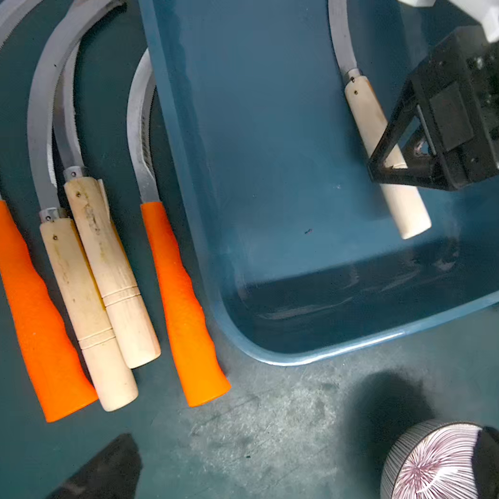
Q: how far left right up down to get on the wooden handle @ (84, 191)
A: 5.7 inches to the left and 1.5 inches up to line up with the wooden handle @ (84, 191).
Q: Identify whether the orange-handled sickle @ (65, 391) is left or right of the gripper in the image.
A: I'd say left.
Q: Would the hand remain short of the orange-handled sickle @ (65, 391) following a 3 inches forward move along its axis? (yes/no)
A: Yes.
Q: Give the along-axis distance from the fingertip plane to the wooden handle @ (84, 191).
A: Something like 6.2 inches.
